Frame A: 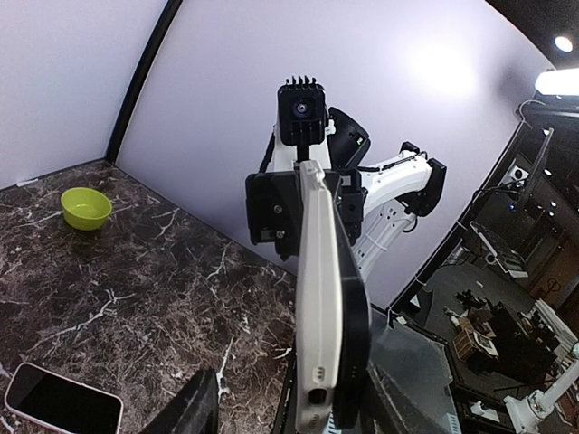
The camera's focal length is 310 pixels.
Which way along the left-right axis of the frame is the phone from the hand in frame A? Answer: Left
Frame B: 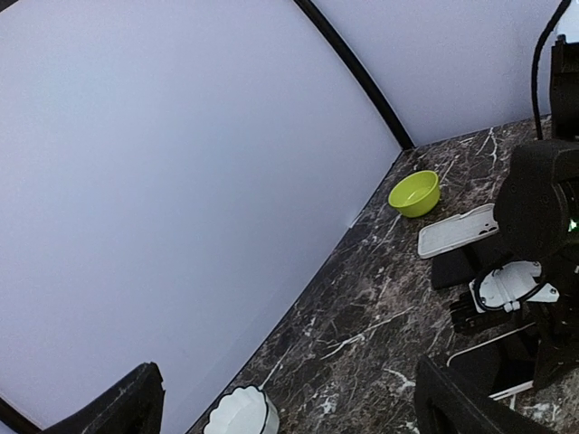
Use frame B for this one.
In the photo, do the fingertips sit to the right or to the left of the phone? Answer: Left
